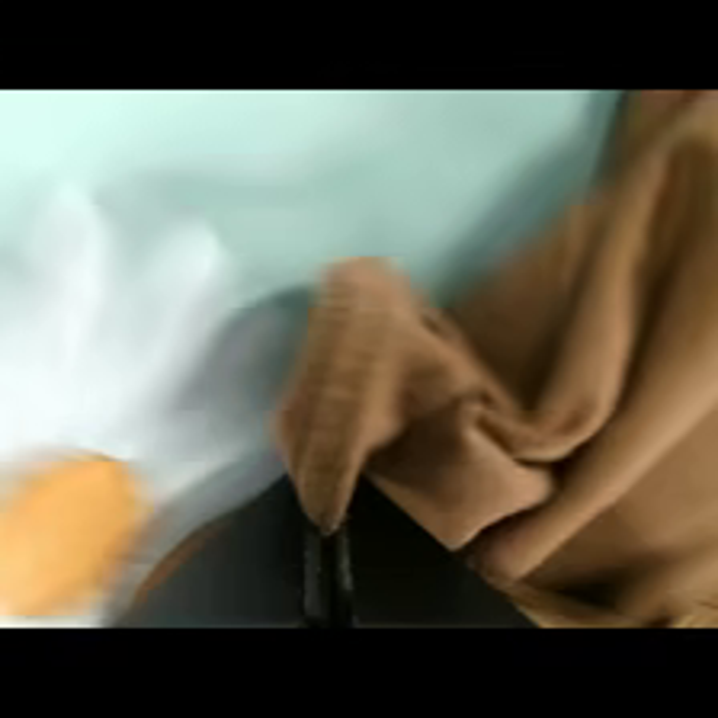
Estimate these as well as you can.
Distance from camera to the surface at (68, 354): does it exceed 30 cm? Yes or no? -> No.
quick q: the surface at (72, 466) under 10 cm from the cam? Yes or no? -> No.
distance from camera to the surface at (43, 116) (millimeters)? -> Around 111 mm.
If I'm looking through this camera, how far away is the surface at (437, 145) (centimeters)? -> The depth is 15.9 cm.
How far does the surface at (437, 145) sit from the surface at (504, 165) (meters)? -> About 0.023 m.
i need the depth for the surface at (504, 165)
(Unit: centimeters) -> The surface at (504, 165) sits about 17.4 cm away.
